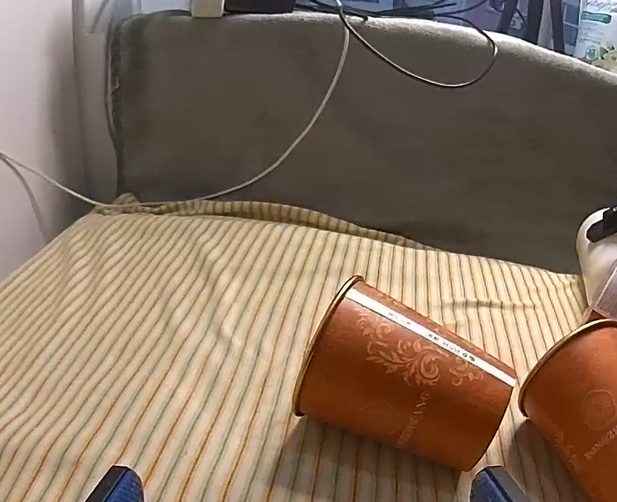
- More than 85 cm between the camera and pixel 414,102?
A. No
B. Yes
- A. No
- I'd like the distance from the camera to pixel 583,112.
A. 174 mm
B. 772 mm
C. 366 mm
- C. 366 mm
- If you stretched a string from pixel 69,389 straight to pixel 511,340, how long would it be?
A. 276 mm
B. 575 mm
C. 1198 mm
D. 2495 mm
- A. 276 mm
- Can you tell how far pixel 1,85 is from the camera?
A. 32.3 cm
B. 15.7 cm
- A. 32.3 cm
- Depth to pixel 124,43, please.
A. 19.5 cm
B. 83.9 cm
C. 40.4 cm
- C. 40.4 cm
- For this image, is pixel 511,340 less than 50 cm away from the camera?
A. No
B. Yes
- B. Yes
